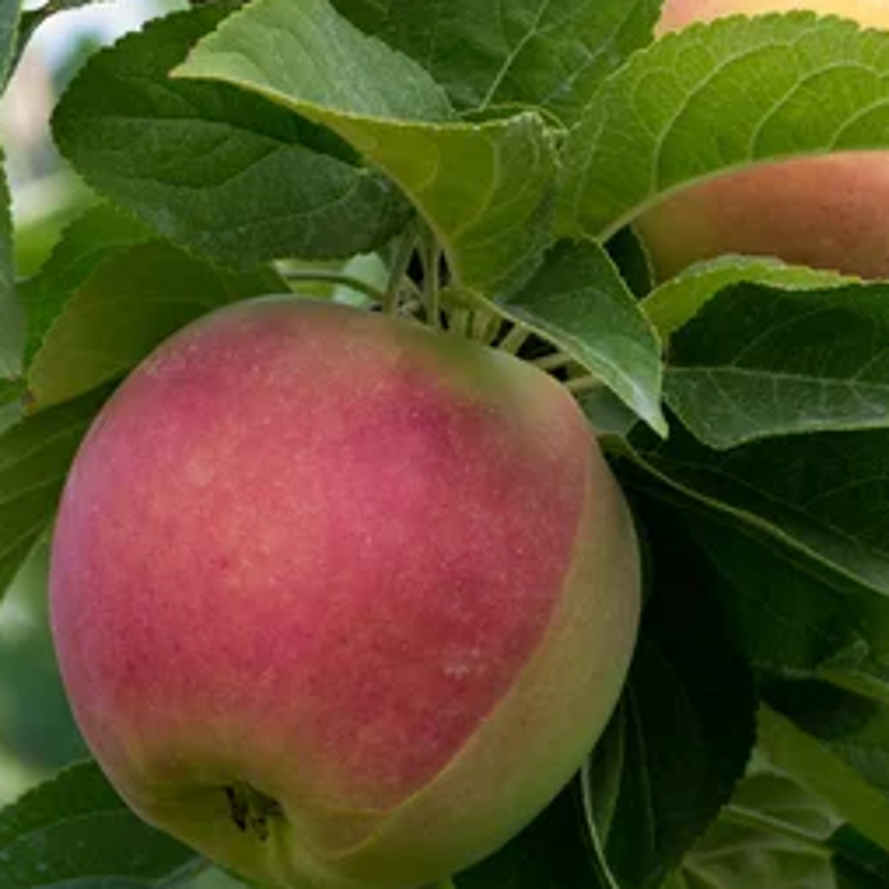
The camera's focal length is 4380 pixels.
How far should the jaws open to grab the apple at (341, 593) in inches? Leave out the unit.
2.8
what depth is the apple at (341, 593) at
(in inches) Leave out the unit.
20.5
